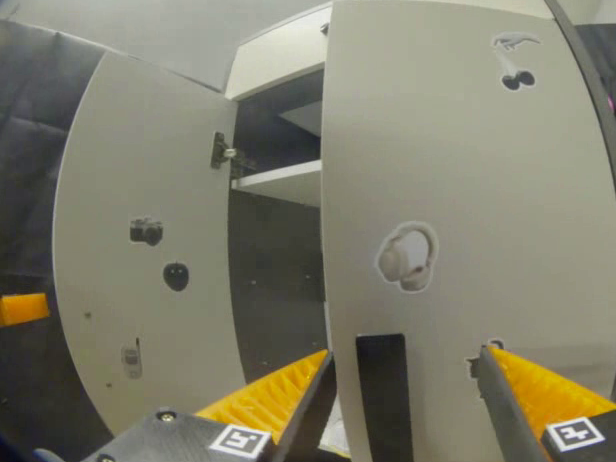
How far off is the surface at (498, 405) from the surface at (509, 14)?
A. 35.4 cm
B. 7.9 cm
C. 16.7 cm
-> A
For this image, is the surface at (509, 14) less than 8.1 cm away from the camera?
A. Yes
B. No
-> B
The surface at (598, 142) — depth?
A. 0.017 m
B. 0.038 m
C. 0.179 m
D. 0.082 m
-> C
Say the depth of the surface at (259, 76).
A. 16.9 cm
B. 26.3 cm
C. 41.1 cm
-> C
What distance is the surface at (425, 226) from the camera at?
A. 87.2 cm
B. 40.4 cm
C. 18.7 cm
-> C
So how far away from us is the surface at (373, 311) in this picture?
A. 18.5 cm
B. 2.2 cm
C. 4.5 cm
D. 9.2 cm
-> A
